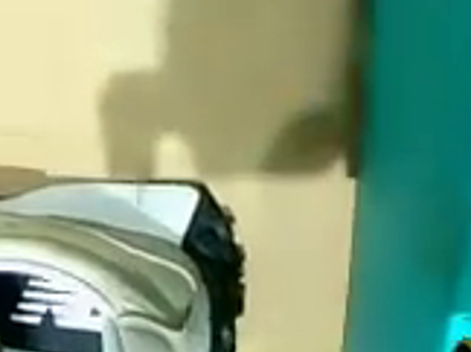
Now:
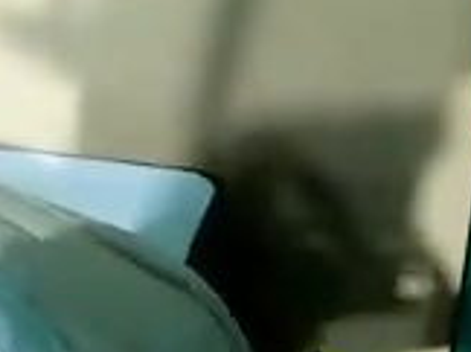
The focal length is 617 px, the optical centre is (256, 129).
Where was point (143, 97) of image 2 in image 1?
[161, 138]
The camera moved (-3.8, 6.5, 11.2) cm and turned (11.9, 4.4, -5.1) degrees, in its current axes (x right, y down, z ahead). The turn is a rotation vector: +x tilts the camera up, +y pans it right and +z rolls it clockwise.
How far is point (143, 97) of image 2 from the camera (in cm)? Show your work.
In image 1: (161, 138)
Lens distortion: small
Without the rotation = (161, 138) rotated by (-11.9, -4.4, 5.1) degrees = (103, 258)
Parallax in y = 258 - 97 = 161 px
Pixels from centre = 258 - 129 = 129 px
Depth = (focal length * move down - pixels from centre * move ahead) / parallax = (617 * 6.5 - 129 * 11.2) / 161 = (4010.5 - 1444.8) / 161 = 2565.7 / 161 = 15.9 cm
